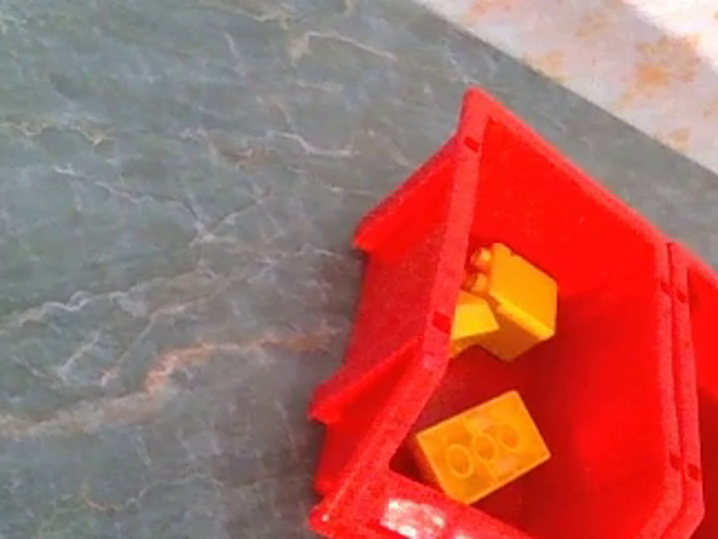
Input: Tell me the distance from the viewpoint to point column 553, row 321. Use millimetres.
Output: Around 385 millimetres
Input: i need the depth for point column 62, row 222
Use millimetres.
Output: Around 309 millimetres
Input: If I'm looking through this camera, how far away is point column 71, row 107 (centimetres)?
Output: Around 33.6 centimetres
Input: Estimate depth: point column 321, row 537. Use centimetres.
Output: Around 30.1 centimetres
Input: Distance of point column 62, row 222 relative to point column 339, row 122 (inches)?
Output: Around 6.2 inches
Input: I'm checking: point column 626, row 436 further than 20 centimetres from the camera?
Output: Yes
